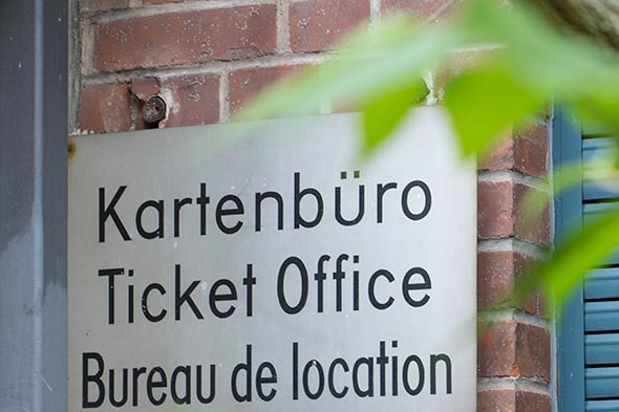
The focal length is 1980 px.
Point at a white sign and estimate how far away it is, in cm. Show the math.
Position in the image: (274, 287)
Edge pixels: (69, 284), (475, 287)
Span in the image = √((475 − 69)² + (287 − 284)²) = 406 px
Actual span ≈ 53.0 cm
Depth = focal length × actual span / span in the image = 1980 × 53.0 / 406 = 258.5 cm
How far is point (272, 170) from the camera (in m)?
2.61
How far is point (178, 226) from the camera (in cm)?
264.4
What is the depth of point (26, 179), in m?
2.41
